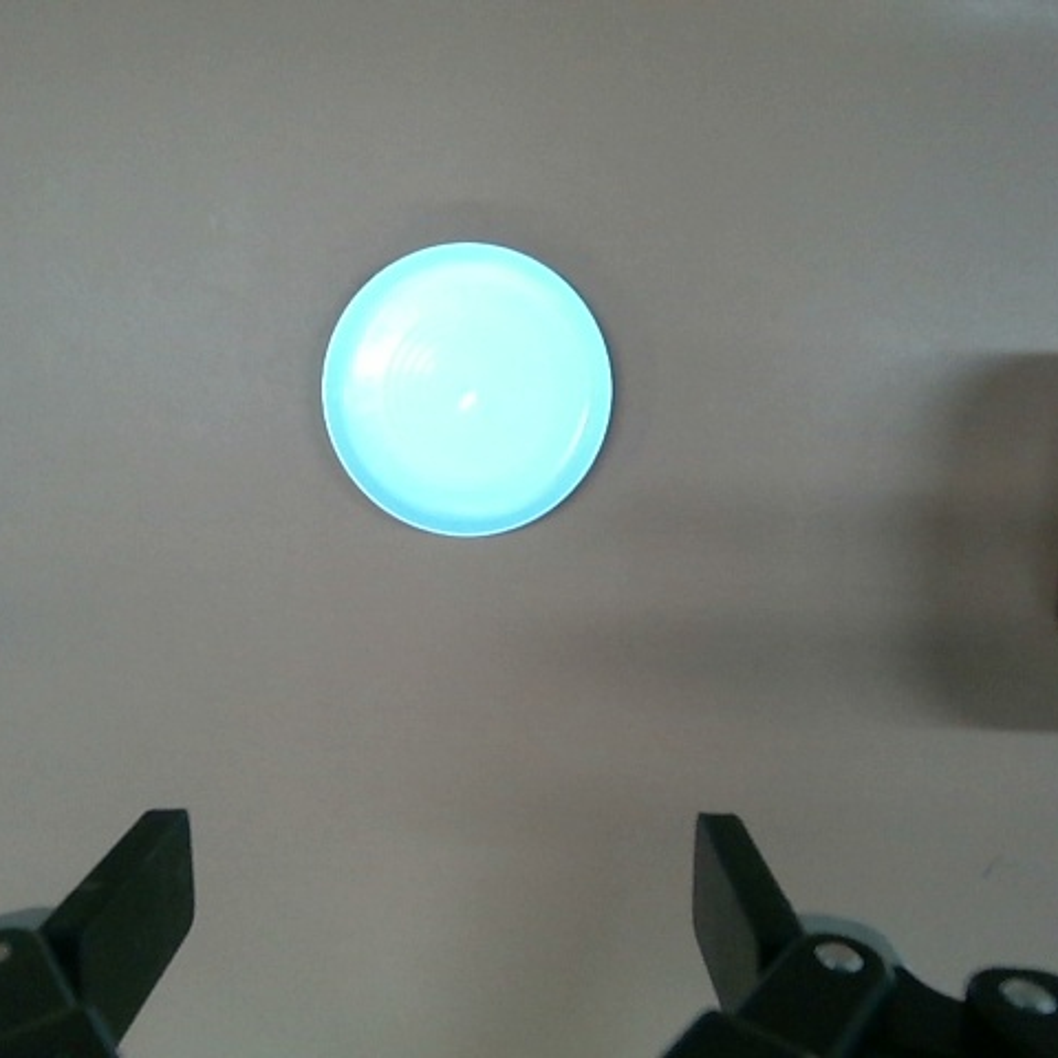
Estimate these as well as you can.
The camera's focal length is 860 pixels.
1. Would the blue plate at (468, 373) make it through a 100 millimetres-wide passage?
nope
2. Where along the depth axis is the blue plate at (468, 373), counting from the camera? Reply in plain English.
The depth is 559 millimetres.
